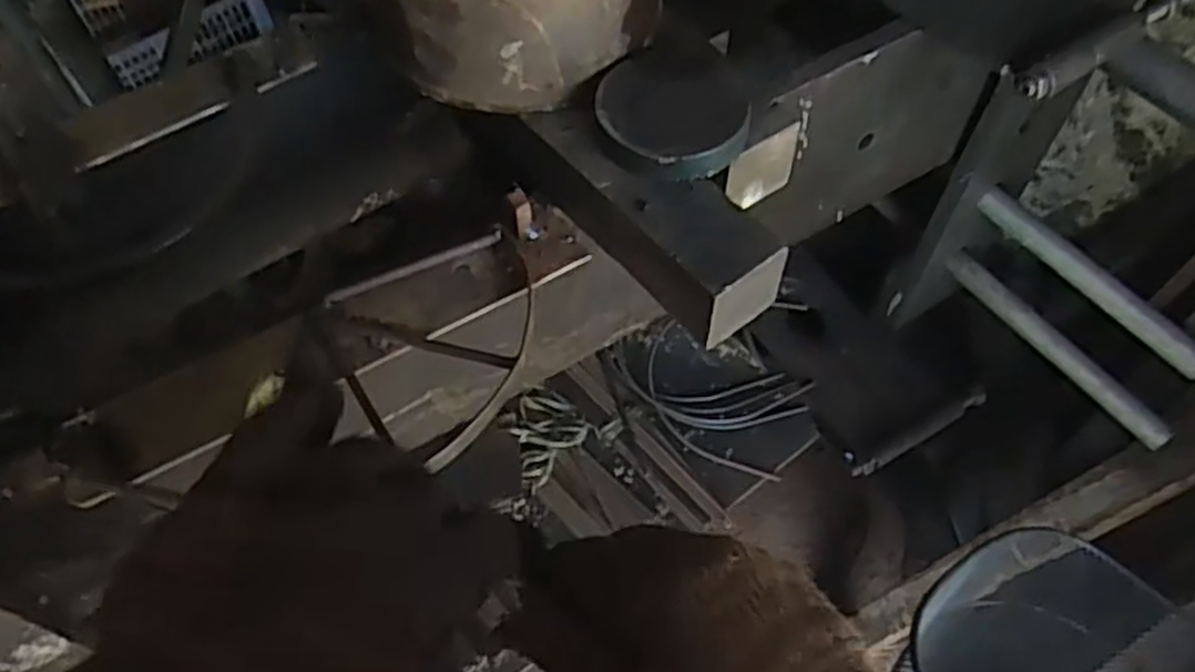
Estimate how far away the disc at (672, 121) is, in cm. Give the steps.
Opposite edges: (594, 111), (751, 111)
Actual span ≈ 8.4 cm
Span in pixels = 751 - 594 = 157 px
Focal length ≈ 860 px
Depth = focal length × actual span / span in pixels = 860 × 8.4 / 157 = 46.0 cm
